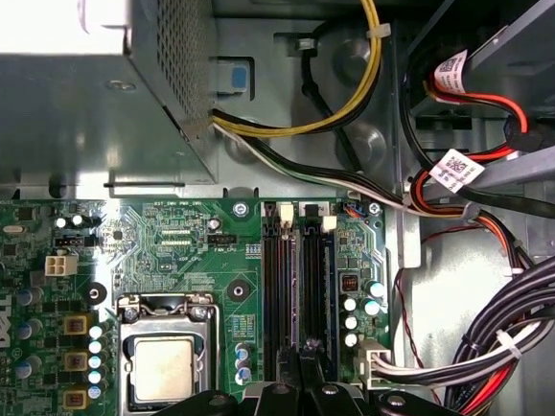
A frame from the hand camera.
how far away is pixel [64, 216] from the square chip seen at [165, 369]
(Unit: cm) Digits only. 9.6
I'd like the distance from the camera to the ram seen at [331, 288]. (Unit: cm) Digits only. 19.2
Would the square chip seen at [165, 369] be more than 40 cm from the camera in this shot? no
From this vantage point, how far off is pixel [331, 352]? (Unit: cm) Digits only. 18.8
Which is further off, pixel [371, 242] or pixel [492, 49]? pixel [371, 242]
